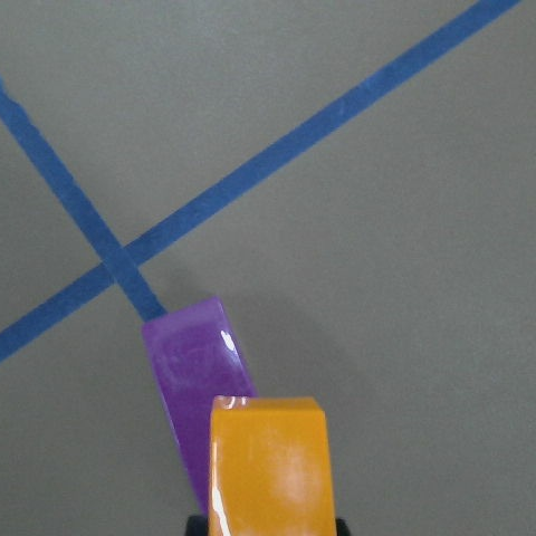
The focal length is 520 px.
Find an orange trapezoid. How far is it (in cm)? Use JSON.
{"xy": [268, 462], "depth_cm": 13.3}
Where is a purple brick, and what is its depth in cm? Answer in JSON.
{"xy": [195, 357], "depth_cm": 18.5}
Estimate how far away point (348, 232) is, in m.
0.208
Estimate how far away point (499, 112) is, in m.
0.209
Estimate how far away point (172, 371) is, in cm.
18.6
